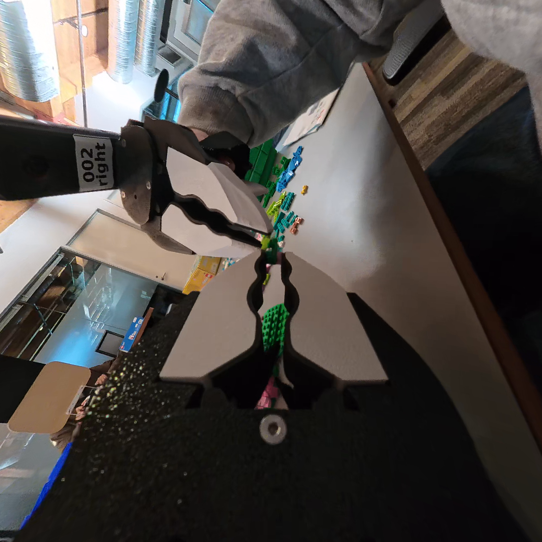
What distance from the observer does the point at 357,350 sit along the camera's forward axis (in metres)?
0.07

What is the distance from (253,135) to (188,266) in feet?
15.30

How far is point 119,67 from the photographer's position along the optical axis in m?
3.82

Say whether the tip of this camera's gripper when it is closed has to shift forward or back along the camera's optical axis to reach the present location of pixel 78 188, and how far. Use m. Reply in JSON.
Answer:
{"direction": "forward", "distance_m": 0.024}

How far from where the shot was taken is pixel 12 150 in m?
0.13

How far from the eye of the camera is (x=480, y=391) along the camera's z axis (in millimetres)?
91

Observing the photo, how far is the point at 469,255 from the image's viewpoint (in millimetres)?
241

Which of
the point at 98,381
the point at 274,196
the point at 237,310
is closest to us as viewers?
the point at 237,310

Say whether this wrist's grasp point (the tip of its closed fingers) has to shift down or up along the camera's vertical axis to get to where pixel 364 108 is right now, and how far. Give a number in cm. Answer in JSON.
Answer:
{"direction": "up", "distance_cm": 19.2}

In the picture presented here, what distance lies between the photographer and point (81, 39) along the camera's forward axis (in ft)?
9.91

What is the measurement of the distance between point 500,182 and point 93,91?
18.889ft

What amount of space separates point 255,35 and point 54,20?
5.04 meters

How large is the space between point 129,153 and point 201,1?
767.9cm

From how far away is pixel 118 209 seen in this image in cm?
430.7

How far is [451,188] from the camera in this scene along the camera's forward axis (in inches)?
10.85

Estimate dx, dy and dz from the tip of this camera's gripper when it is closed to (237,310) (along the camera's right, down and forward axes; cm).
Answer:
(-1.3, 2.4, -5.8)

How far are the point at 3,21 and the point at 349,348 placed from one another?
11.051 feet

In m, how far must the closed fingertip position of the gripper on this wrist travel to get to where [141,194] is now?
0.12

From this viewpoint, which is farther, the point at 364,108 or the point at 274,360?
the point at 364,108

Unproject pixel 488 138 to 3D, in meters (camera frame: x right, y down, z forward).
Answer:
(0.239, -0.146, 0.250)

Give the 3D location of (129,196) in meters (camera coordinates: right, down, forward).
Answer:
(-0.118, -0.062, 0.190)

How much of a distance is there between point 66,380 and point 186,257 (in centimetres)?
349.5

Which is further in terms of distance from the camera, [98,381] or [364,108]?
[98,381]

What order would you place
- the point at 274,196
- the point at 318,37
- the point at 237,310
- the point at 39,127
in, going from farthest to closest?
the point at 274,196 → the point at 318,37 → the point at 39,127 → the point at 237,310

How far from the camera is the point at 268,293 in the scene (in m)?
0.31

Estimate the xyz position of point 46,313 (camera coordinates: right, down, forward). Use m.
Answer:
(-3.139, 0.593, 3.175)

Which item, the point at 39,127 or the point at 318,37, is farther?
the point at 318,37
